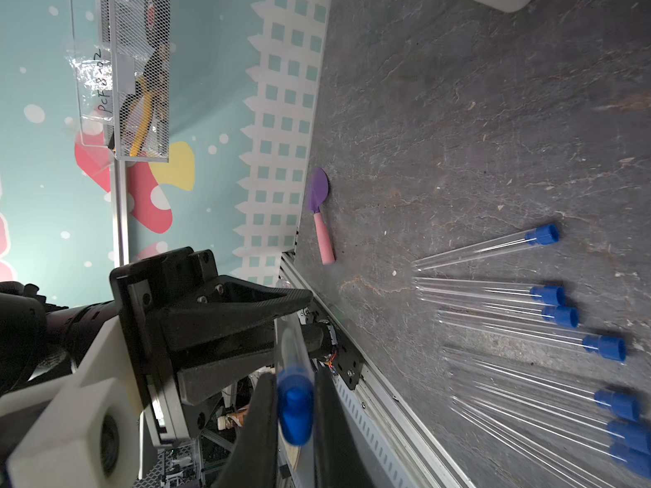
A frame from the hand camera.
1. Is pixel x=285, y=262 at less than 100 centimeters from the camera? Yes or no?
Yes
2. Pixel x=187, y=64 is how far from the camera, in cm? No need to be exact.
Around 55 centimeters
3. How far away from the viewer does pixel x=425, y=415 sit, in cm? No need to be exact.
Around 39 centimeters
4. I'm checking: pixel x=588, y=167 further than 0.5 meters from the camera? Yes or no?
No
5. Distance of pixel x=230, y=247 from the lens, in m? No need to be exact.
Around 0.74 meters
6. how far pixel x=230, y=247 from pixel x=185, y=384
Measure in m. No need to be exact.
Around 0.63 meters
